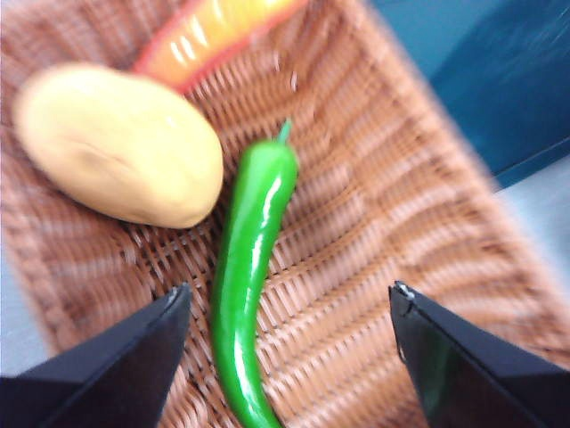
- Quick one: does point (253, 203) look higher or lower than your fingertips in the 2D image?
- higher
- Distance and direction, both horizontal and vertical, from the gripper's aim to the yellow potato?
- 77 mm left, 37 mm up
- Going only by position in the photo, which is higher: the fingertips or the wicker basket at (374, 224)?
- the wicker basket at (374, 224)
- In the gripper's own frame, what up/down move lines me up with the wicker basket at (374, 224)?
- 20 mm down
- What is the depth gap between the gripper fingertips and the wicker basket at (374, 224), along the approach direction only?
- 114 mm
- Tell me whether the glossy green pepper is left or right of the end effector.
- left
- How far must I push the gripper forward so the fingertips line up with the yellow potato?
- 63 mm
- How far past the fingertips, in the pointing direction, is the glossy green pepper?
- 70 mm
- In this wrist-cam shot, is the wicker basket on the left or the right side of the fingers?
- right
